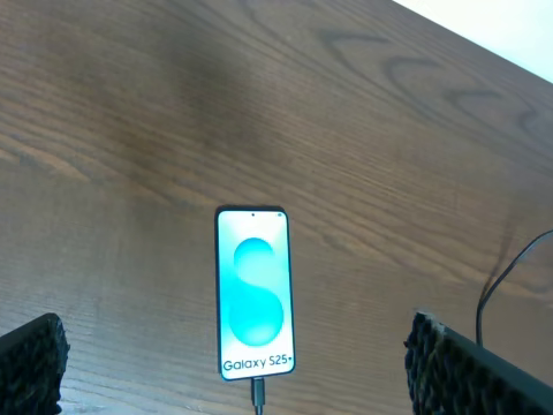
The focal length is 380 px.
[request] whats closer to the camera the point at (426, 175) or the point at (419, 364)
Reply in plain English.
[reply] The point at (426, 175) and the point at (419, 364) differ in depth, and the closer of them is the point at (419, 364).
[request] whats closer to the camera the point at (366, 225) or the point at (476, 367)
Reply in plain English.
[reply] The point at (366, 225) and the point at (476, 367) differ in depth, and the closer of them is the point at (476, 367).
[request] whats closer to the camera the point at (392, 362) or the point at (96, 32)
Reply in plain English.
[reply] The point at (392, 362) and the point at (96, 32) differ in depth, and the closer of them is the point at (96, 32).
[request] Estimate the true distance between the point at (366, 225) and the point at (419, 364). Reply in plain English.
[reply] A straight line from the point at (366, 225) to the point at (419, 364) would be 33.8 cm long.
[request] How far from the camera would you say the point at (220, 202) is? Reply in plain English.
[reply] From the viewpoint of this photo, the point at (220, 202) is 36.6 cm away.
